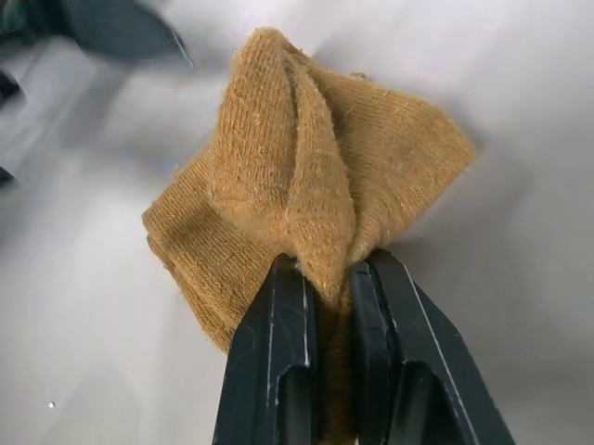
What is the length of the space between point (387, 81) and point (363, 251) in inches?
2.55

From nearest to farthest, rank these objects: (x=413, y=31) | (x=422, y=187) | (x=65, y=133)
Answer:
(x=422, y=187) → (x=413, y=31) → (x=65, y=133)

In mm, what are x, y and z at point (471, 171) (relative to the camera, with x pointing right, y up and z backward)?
(47, 14, -95)

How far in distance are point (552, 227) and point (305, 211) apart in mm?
59

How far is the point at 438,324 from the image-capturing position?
64mm

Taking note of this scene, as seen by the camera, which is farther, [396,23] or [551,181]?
[396,23]

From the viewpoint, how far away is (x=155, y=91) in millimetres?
168

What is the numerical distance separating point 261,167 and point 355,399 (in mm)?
52

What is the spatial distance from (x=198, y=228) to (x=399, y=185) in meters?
0.055

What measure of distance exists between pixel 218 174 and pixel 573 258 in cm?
8.5

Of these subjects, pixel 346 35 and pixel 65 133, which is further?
pixel 65 133

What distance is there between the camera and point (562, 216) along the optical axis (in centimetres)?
8.5

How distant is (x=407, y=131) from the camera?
0.091m

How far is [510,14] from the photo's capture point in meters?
0.105

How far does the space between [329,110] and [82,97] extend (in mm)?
162

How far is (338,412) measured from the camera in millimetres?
68

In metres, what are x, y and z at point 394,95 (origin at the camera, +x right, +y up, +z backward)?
(0.028, 0.034, -0.096)

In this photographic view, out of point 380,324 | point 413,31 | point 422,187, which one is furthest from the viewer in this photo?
point 413,31

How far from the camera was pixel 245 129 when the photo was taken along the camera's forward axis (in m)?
0.086

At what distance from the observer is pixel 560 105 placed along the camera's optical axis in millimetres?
92

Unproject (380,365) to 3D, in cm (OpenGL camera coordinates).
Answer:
(1.5, -2.3, -6.0)

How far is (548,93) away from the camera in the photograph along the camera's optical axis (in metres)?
0.094
